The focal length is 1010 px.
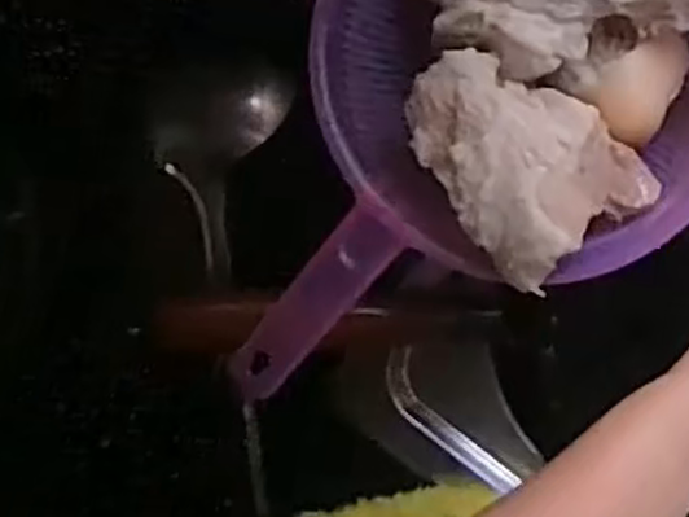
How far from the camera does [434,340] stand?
56.8 centimetres

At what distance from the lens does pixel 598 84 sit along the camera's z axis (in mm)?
459

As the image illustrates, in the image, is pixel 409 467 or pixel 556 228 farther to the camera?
pixel 409 467

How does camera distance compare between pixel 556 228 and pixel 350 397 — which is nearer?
pixel 556 228

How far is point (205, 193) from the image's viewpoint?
548 millimetres

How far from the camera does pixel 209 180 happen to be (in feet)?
1.796

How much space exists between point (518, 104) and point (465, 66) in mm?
31

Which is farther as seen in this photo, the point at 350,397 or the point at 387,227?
the point at 350,397

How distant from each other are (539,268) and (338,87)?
0.132 m

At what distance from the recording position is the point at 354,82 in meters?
0.492

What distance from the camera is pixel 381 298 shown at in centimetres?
56.0

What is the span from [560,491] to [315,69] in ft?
0.734

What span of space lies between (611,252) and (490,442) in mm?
170

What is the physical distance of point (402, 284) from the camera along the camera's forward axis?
55.8 centimetres

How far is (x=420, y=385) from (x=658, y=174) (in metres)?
0.187

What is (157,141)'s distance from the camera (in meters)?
0.540

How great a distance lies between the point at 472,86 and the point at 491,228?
65 mm

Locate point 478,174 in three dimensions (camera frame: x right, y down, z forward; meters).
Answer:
(0.061, -0.037, 0.443)

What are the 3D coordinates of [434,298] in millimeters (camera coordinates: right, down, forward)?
(52, 22, 560)

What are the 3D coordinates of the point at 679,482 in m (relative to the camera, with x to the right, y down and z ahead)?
(0.147, 0.098, 0.431)

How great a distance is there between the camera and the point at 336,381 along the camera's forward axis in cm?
57.7

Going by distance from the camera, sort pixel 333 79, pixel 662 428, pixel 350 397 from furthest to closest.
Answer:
pixel 350 397, pixel 333 79, pixel 662 428

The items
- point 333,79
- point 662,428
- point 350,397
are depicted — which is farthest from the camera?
point 350,397
